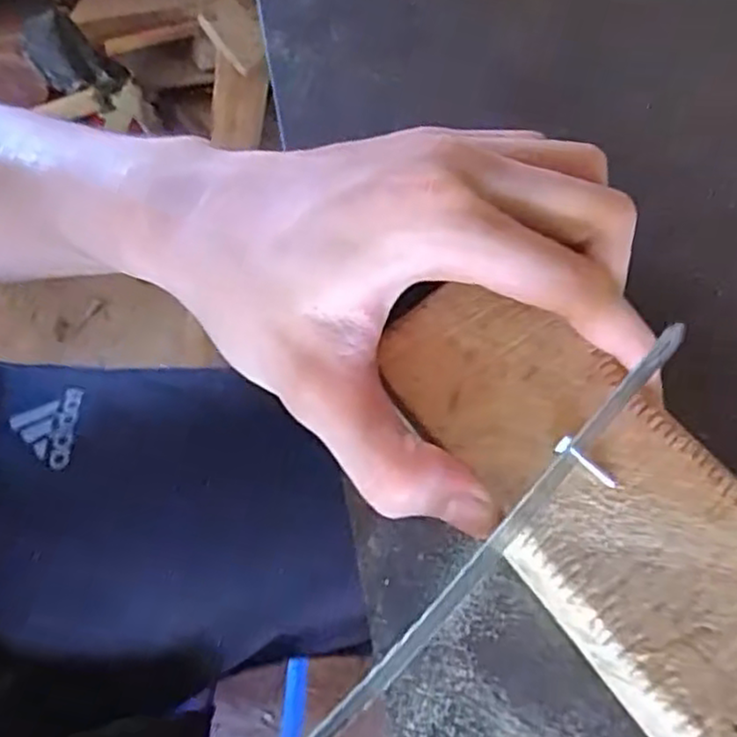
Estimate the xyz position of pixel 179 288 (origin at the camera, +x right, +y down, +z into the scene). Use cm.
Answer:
(-5.5, -2.5, 20.9)

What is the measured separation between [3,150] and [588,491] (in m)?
0.222

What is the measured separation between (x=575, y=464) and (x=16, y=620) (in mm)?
292

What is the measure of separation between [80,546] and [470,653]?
0.241 m

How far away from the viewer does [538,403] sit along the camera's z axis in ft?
0.605

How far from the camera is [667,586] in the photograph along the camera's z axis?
16.5cm

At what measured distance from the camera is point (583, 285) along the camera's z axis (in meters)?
0.177

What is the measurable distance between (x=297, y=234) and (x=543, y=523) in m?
0.095

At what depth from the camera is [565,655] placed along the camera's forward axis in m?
0.188

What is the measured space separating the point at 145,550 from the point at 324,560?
0.294ft

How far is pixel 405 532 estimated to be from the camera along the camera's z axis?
203mm

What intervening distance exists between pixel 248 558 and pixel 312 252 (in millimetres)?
238

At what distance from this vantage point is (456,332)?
0.636 feet

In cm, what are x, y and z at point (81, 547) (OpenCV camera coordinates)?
(-13.9, 8.5, 36.3)

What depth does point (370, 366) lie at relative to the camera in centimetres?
18.6

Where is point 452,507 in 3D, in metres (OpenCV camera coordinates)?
(0.022, 0.033, 0.175)

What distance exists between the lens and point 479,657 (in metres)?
0.190

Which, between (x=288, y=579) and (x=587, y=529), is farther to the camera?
(x=288, y=579)

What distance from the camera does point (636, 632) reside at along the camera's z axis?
0.162 m
